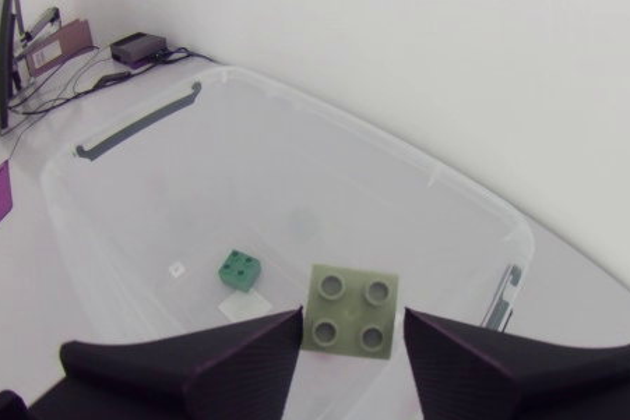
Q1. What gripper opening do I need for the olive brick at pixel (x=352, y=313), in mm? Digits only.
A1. 35

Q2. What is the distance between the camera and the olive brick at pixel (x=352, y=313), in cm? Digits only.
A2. 12.7

